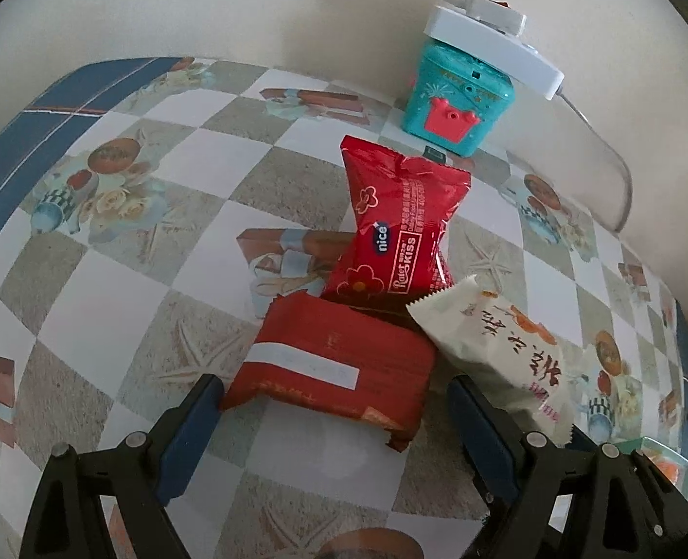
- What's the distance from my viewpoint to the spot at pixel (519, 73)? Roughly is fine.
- Roughly 16 cm.
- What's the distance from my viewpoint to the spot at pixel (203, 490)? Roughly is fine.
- Roughly 9 cm.
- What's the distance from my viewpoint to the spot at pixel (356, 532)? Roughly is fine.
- Roughly 9 cm.
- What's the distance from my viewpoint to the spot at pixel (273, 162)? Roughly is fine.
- Roughly 18 cm.
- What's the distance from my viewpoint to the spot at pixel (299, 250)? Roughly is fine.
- Roughly 15 cm.
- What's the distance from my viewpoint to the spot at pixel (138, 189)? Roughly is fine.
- Roughly 15 cm.
